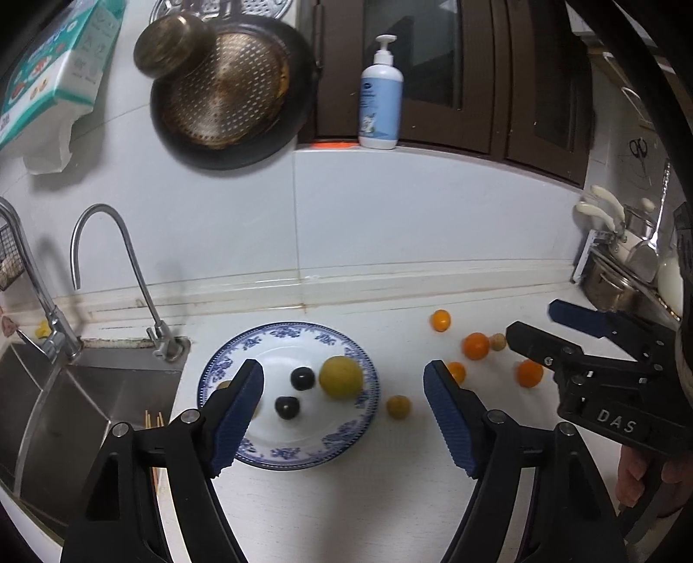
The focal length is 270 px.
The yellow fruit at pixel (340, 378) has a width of 48 millimetres.
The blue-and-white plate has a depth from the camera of 261 millimetres.
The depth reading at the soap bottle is 278 millimetres.
